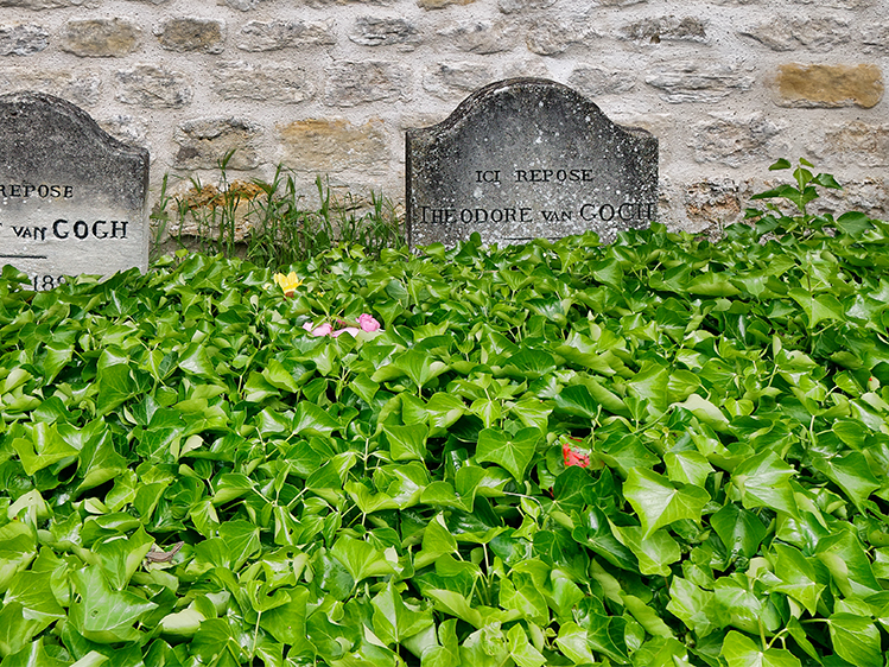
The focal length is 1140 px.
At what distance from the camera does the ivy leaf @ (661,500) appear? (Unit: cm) roughly 122.9 centimetres
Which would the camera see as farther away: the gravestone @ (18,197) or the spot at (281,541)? the gravestone @ (18,197)
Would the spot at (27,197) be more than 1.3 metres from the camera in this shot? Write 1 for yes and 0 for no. 1
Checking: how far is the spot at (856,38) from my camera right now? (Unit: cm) roughly 310.7 centimetres
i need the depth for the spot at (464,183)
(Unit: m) roughly 2.537 metres
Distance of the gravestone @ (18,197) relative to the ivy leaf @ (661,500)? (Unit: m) roughly 1.680 metres
